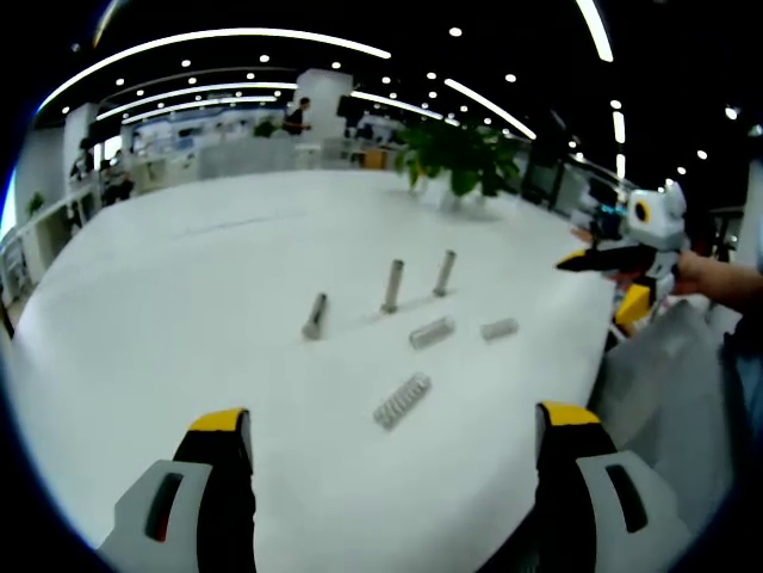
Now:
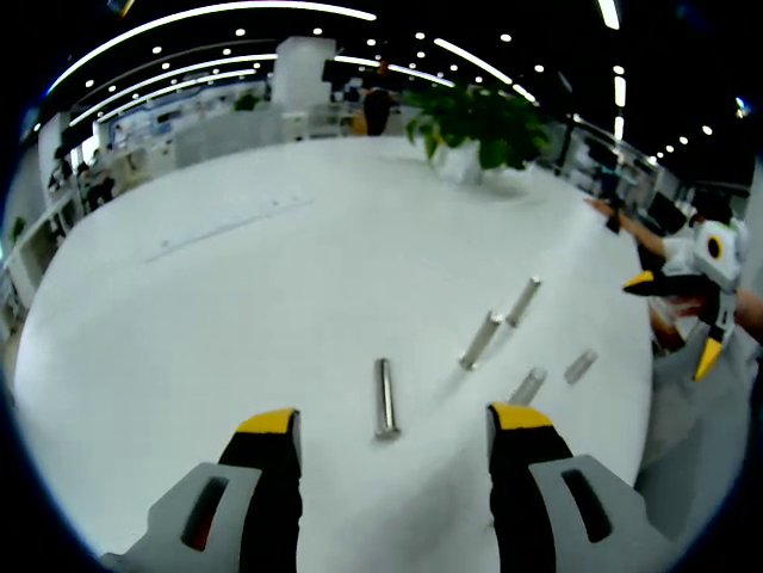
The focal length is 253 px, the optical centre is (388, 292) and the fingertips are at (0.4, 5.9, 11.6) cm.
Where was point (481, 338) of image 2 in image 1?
[392, 282]
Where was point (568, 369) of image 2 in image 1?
[483, 327]
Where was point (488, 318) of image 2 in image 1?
[397, 262]
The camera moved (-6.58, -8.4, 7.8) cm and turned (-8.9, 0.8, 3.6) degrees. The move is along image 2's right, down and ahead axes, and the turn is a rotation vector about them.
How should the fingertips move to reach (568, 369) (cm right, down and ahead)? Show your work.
In image 1: (483, 327)
Lens distortion: too large to triangulate
Estimated depth ~ 19.1 cm
Right of the camera ~ 17.3 cm
Down from the camera ~ 7.4 cm
From the fingertips = (right, down, depth) - fingertips = (17.3, 7.4, 19.1) - (0.4, 5.9, 11.6) = (16.9, 1.5, 7.5) cm
Would the fingertips close on that exact spot? no
